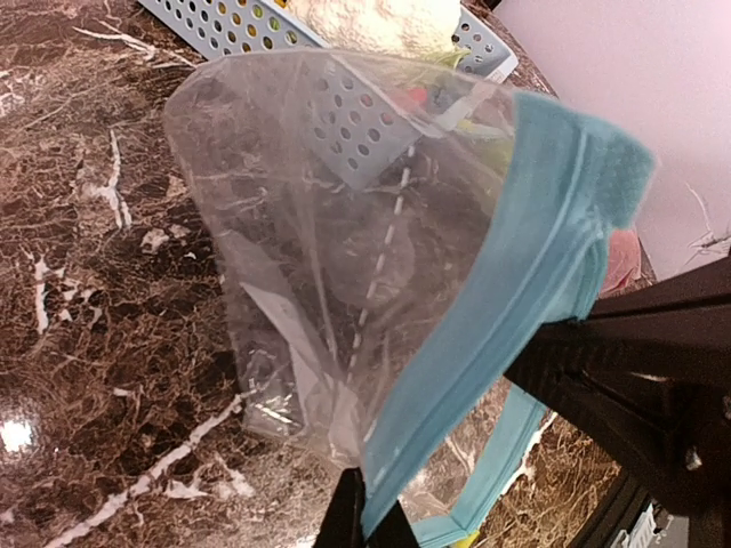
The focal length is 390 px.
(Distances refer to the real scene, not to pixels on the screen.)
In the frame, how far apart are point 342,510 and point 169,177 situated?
0.670 feet

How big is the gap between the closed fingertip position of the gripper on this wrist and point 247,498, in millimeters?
110

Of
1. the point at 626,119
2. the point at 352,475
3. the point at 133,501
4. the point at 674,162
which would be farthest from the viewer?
the point at 626,119

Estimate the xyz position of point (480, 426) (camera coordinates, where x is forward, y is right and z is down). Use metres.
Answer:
(0.243, 0.084, 0.102)

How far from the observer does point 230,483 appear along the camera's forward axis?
0.167 m

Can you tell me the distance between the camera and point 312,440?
193 mm

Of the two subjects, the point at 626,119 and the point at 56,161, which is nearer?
the point at 56,161

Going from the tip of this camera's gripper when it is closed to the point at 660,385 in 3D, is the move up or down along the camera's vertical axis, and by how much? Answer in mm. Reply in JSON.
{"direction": "up", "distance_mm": 19}

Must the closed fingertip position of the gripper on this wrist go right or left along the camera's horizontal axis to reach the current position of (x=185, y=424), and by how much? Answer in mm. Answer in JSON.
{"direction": "left", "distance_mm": 85}

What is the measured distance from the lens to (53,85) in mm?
188

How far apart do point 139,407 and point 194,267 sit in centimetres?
7.9

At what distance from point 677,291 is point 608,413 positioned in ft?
0.128

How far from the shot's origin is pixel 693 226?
0.463 metres

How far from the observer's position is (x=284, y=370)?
19.9 centimetres

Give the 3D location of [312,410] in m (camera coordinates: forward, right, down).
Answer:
(0.196, -0.023, 0.071)

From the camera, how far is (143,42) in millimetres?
231

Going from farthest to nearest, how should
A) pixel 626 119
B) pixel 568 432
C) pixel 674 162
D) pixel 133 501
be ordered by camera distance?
pixel 626 119 > pixel 674 162 > pixel 568 432 > pixel 133 501

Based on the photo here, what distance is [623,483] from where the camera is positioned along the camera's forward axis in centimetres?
29.3

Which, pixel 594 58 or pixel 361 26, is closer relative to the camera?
pixel 361 26

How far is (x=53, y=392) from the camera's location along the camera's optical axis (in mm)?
143

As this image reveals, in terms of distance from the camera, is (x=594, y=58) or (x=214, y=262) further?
(x=594, y=58)

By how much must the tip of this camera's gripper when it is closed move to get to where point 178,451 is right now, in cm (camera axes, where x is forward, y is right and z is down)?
(7.0, -8.7, 3.1)

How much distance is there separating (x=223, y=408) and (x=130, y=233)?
105 millimetres

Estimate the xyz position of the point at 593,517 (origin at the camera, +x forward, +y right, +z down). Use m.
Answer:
(0.261, 0.214, 0.218)

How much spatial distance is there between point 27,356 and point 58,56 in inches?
8.37

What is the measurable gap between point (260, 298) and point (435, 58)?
0.162m

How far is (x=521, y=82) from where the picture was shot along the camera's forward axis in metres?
0.478
